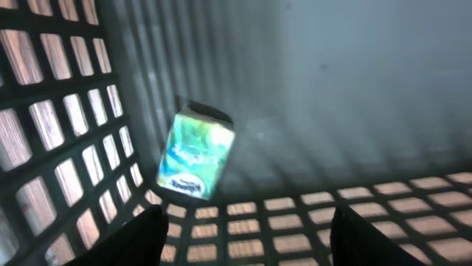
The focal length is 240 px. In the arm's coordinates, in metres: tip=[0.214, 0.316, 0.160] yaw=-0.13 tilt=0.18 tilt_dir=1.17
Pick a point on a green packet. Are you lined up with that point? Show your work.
Green packet: pixel (200, 139)
Spot straight below the gripper: (229, 135)
Gap right in the picture ≈ -0.025 m
Gap up in the picture ≈ -0.003 m
Picture right, in the arm's axes = (cos(yaw), sin(yaw)) = (cos(-0.13), sin(-0.13)) = (0.992, -0.130)
Picture up, in the arm's axes = (-sin(yaw), cos(yaw)) = (0.130, 0.992)
Move = gap right × picture right + gap up × picture up = -0.025 × (0.992, -0.130) + (-0.003) × (0.130, 0.992) = (-0.025, 0.000) m
Target = tip + move = (0.214, 0.316) + (-0.025, 0.000) = (0.189, 0.316) m
Length of the move = √((-0.025)² + 0.000²) = 0.025 m
Lined up (within 0.02 m)? 0.025 ≥ 0.02, so no
